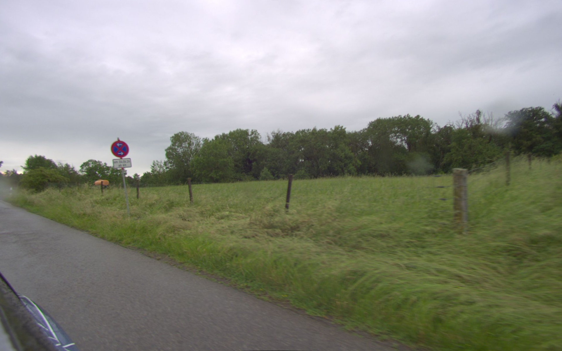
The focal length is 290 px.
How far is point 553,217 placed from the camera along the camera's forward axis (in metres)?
4.52

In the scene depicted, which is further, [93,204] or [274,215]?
[93,204]

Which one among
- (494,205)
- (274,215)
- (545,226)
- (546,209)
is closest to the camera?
(545,226)

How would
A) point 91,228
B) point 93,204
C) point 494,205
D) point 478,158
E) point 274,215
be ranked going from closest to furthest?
1. point 494,205
2. point 274,215
3. point 91,228
4. point 93,204
5. point 478,158

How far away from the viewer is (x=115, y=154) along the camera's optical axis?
33.0ft

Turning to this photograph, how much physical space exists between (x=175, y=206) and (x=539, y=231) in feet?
33.4

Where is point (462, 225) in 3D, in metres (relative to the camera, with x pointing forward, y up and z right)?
(4.65, -0.79, 2.96)

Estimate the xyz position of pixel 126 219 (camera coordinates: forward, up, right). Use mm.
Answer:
(8564, -1288, -4411)

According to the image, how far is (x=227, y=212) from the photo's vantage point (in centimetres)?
792

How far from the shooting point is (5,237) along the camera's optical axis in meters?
8.20

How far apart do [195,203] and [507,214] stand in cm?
854

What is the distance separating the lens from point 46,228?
32.0 ft

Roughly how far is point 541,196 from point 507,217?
2.73 feet

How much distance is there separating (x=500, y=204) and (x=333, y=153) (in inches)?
2981

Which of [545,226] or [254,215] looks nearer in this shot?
[545,226]

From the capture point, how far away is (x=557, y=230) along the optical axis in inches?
156

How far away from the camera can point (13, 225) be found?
10484 mm

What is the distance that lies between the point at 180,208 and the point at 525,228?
876 centimetres

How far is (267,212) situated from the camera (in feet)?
23.6

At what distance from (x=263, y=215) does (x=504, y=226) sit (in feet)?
15.7

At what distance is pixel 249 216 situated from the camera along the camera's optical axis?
25.6 ft

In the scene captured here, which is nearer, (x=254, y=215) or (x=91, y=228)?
(x=254, y=215)

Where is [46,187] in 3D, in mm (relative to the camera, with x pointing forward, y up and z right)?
(25583, -1058, -20132)
